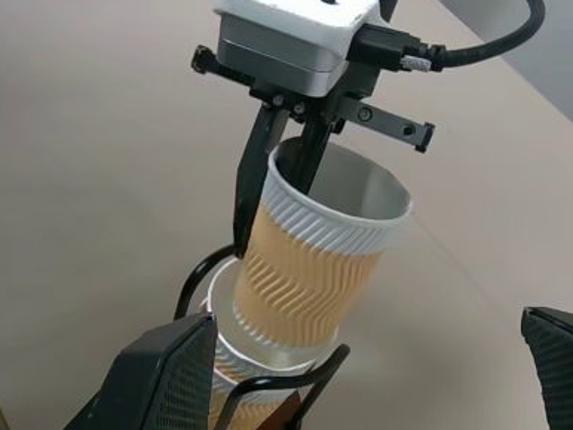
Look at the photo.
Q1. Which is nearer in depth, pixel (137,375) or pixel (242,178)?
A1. Pixel (137,375)

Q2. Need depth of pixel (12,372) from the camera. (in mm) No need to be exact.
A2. 347 millimetres

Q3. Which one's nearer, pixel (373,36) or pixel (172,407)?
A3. Pixel (172,407)

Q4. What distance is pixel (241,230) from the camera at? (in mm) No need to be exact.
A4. 281 millimetres

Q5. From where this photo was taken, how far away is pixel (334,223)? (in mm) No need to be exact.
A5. 224 millimetres

